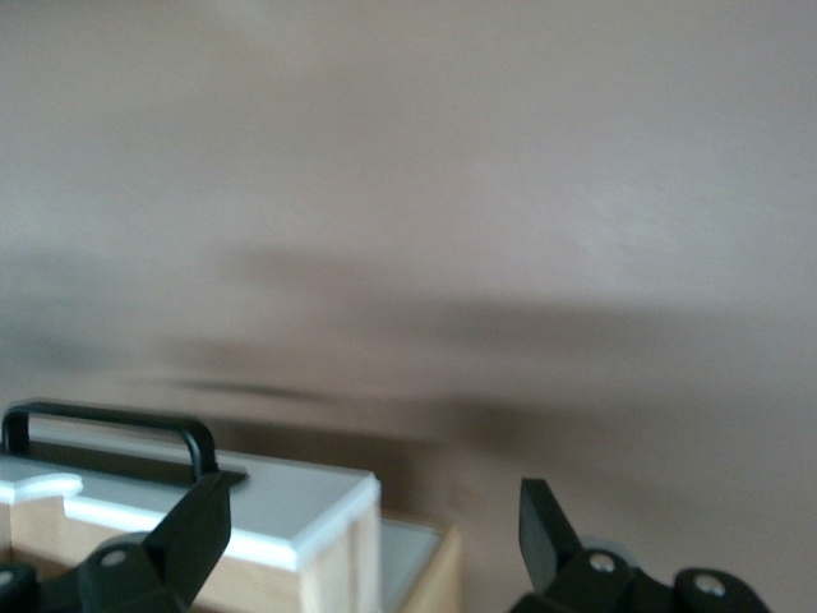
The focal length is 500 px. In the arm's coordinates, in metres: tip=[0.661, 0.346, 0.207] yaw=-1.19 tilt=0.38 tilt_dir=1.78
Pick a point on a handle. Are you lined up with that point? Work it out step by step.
Handle: pixel (188, 428)
Going straight down, the gripper lands at: (497, 377)
Gap right in the picture ≈ -0.134 m
Gap up in the picture ≈ -0.008 m
Picture right, in the arm's axes = (cos(yaw), sin(yaw)) = (cos(-1.19), sin(-1.19)) = (0.372, -0.928)
Picture up, in the arm's axes = (-sin(yaw), cos(yaw)) = (0.928, 0.372)
Move = gap right · picture right + gap up · picture up = -0.134 · (0.372, -0.928) + (-0.008) · (0.928, 0.372) = (-0.057, 0.121) m
Goal = tip + move = (0.661, 0.346) + (-0.057, 0.121) = (0.604, 0.467) m
Length of the move = √((-0.057)² + 0.121²) = 0.134 m
Lined up (within 0.02 m)? 0.134 ≥ 0.02, so no
